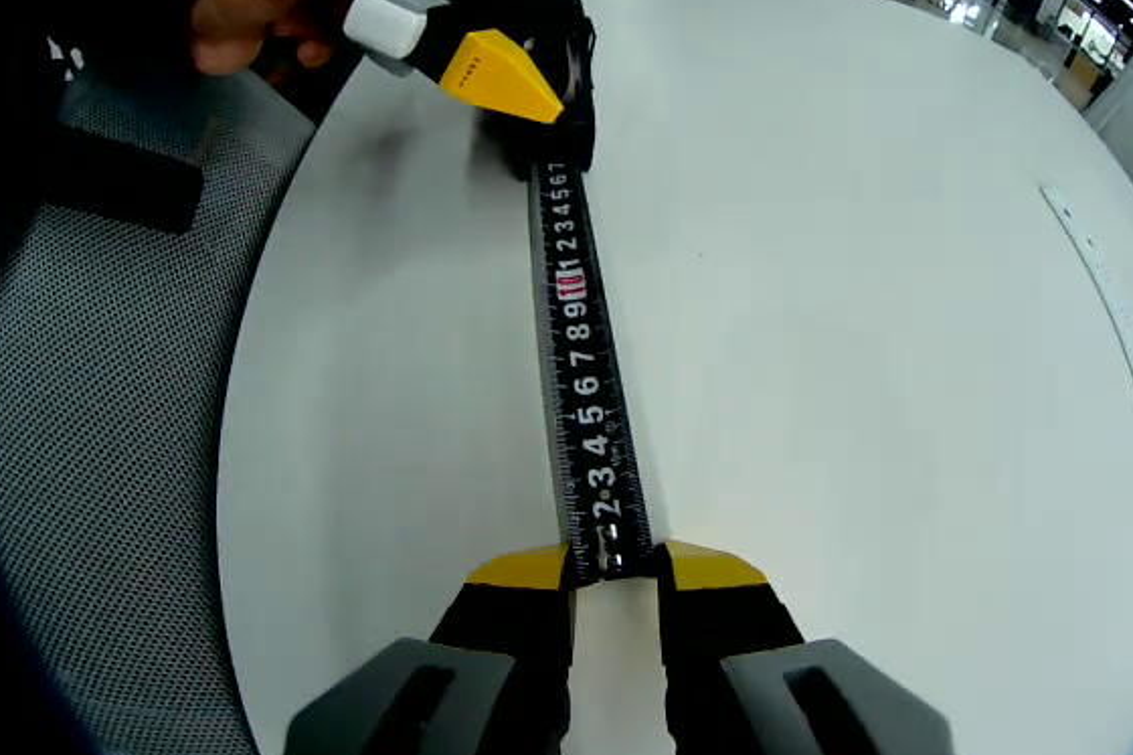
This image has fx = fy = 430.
Looking through the camera, the tape measure @ (591,442) is about 13 cm away.
